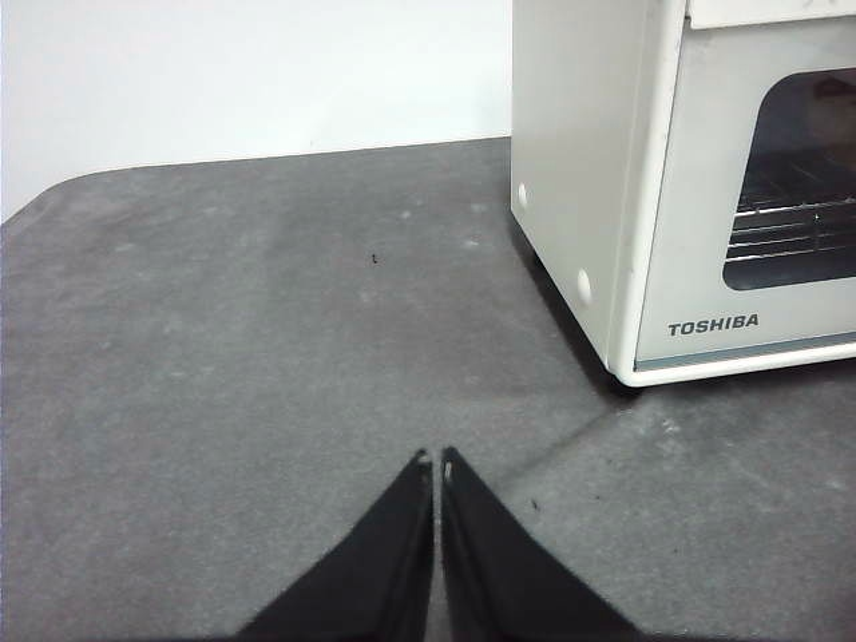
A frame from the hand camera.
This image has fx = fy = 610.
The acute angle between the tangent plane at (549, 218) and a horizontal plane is 90°.
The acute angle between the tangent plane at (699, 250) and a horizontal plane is 89°.
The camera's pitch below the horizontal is 33°.
